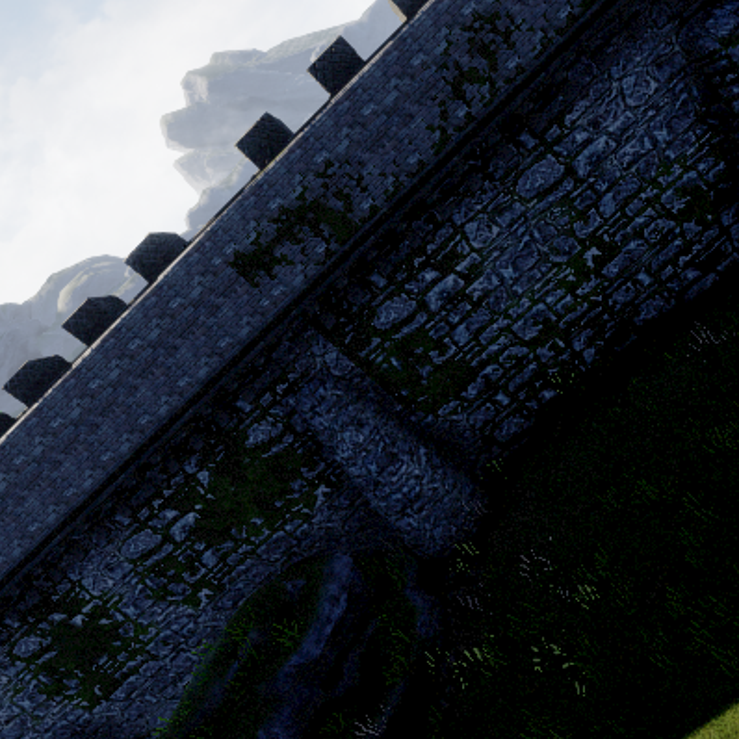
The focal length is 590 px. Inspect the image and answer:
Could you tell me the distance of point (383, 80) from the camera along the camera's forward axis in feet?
40.1

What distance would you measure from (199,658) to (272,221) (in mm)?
14437

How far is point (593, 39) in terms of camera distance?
12077mm

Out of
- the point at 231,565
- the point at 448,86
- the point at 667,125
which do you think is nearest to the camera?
the point at 448,86

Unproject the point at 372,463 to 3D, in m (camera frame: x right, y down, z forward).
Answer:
(0.12, 2.33, 16.00)

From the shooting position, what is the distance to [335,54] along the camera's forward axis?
15654 millimetres

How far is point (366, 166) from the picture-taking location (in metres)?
13.1

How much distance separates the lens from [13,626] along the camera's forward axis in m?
19.4

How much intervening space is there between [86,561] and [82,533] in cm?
98

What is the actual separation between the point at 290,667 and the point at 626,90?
1544 cm

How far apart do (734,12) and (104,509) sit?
65.1 feet

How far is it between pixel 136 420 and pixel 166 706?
1097 centimetres

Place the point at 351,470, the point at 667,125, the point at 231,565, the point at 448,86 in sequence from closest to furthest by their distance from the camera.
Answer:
1. the point at 448,86
2. the point at 667,125
3. the point at 351,470
4. the point at 231,565

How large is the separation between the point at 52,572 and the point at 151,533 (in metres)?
2.98

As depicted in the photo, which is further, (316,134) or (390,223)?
(390,223)

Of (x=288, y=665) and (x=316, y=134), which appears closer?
(x=316, y=134)

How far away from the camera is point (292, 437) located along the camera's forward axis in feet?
55.5

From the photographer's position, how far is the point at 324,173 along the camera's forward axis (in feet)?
43.1

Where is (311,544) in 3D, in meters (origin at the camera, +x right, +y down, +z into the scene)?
(-1.67, 5.04, 18.68)

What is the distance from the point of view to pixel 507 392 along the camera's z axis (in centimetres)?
1662

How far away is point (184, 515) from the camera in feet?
58.8

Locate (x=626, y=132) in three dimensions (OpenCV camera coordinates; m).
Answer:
(6.25, -5.75, 13.41)

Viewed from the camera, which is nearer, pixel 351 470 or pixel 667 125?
pixel 667 125
